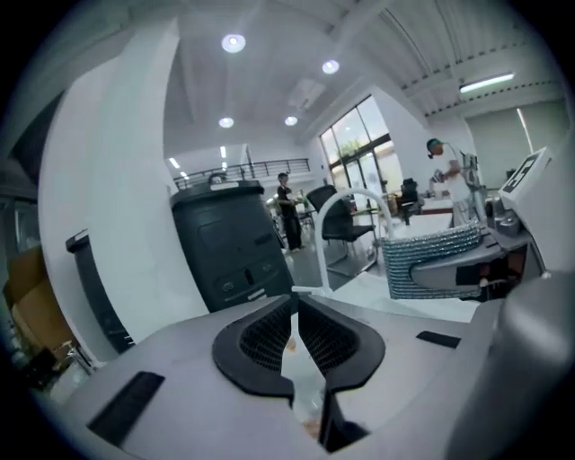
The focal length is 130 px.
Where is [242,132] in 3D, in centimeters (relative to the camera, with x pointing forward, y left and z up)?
(489.8, 207.5, 415.8)

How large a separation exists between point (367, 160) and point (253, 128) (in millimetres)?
4894

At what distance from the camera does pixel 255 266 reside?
27.28 inches

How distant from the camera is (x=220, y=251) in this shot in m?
0.597

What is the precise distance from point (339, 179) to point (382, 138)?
2.513 m

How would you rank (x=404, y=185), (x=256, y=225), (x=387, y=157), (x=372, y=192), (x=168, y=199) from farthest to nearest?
1. (x=387, y=157)
2. (x=404, y=185)
3. (x=256, y=225)
4. (x=168, y=199)
5. (x=372, y=192)

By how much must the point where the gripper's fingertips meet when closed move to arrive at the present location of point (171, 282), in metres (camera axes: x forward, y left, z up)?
(0.189, 0.349, -0.097)

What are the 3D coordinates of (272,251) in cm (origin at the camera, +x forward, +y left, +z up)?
(78.4, 10.6, -12.5)

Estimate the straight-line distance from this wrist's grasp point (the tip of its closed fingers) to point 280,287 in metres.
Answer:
0.745

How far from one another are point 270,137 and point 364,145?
13.255 feet

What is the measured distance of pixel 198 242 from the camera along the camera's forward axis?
54.6 cm

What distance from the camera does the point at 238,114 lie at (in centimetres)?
431.3

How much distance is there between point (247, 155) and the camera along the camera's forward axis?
542.9 centimetres

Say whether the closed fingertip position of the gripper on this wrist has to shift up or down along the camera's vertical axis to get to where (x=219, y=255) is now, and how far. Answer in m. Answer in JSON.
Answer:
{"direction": "down", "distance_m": 0.069}

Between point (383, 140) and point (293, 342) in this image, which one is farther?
point (383, 140)

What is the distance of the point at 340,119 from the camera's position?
15.261ft

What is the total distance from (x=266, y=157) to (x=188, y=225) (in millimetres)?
6256

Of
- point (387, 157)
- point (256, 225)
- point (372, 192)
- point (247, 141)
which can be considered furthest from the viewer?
point (247, 141)

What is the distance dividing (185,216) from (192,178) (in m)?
5.871

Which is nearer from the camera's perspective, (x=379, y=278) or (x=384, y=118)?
(x=379, y=278)

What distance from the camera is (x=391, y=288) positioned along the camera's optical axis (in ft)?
0.509

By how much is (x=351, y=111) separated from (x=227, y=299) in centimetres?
665.8

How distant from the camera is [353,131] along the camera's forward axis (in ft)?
14.539

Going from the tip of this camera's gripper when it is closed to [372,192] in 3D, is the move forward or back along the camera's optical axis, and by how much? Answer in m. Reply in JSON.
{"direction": "forward", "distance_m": 0.179}

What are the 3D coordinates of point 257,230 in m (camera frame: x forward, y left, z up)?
(0.726, 0.182, -0.004)

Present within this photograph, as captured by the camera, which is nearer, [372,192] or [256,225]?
[372,192]

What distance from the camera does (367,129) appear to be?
12.992 ft
